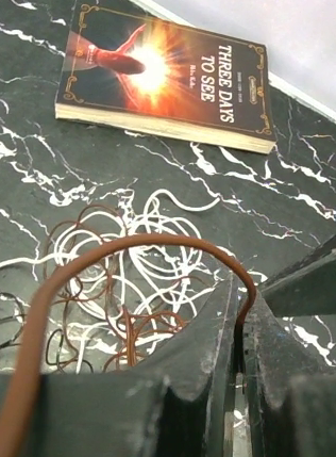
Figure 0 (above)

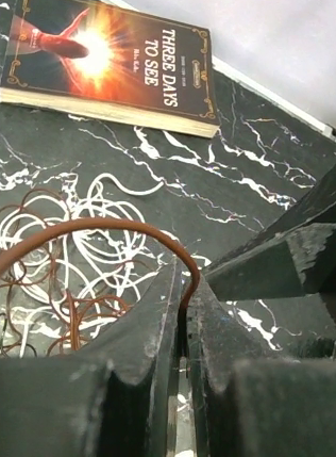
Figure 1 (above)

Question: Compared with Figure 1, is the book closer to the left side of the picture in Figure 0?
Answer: No.

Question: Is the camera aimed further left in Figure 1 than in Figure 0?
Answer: No.

